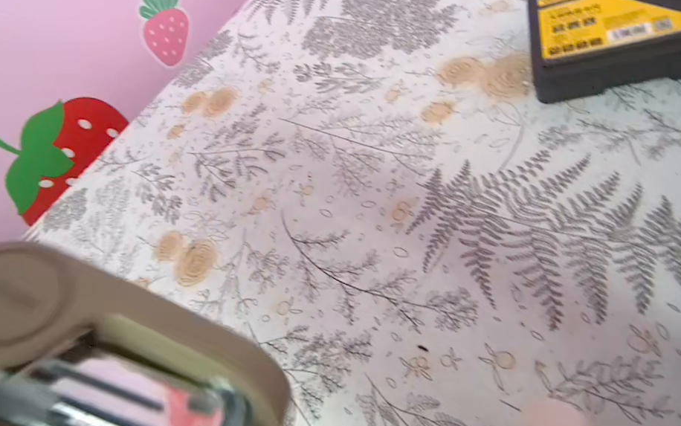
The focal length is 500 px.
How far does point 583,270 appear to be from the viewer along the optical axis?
0.268m

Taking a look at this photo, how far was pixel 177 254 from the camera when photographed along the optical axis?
1.298ft

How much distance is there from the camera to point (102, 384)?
3.26 inches

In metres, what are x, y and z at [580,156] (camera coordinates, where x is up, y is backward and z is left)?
(0.031, -0.304, -0.136)

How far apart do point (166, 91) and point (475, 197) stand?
1.278 feet

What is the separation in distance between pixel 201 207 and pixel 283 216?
8.8 centimetres

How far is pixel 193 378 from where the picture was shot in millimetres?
90

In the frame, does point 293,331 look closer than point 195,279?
Yes

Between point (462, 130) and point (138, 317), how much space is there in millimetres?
295

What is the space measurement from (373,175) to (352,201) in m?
0.023

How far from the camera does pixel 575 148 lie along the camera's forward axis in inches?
12.12

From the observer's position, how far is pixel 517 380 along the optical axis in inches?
9.91

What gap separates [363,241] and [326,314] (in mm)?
50

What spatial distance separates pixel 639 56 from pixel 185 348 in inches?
11.96

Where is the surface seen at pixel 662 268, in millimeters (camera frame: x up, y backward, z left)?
(-23, -255, -149)

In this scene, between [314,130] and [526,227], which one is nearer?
[526,227]

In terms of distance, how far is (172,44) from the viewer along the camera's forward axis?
0.616 metres

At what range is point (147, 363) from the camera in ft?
0.297

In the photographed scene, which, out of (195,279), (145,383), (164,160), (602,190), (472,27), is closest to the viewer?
(145,383)

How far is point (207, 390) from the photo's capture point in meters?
0.089

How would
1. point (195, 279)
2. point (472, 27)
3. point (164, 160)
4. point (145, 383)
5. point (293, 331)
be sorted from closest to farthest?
point (145, 383)
point (293, 331)
point (195, 279)
point (472, 27)
point (164, 160)

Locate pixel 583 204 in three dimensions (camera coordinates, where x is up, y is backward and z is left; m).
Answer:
(0.005, -0.287, -0.129)

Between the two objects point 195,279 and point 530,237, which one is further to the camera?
point 195,279
